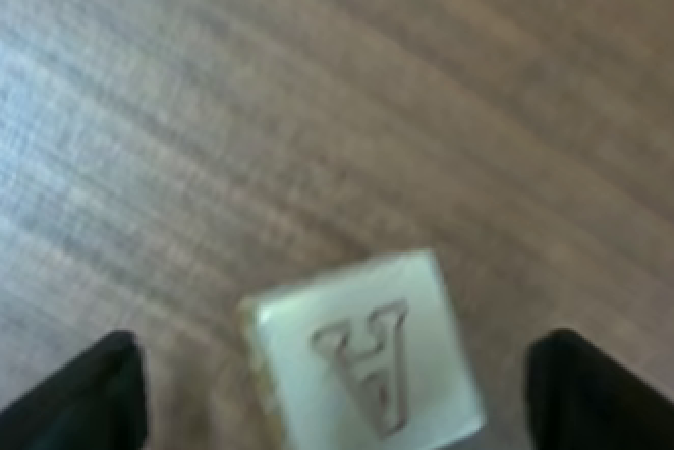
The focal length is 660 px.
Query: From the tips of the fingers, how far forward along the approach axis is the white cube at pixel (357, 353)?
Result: 0.4in.
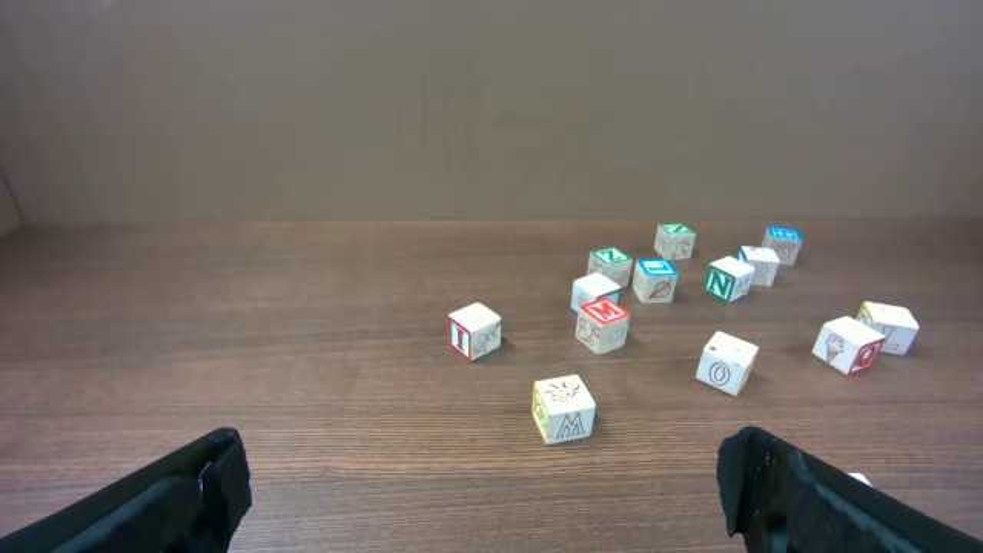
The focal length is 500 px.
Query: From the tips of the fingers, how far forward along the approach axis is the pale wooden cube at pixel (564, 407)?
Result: 6.7in.
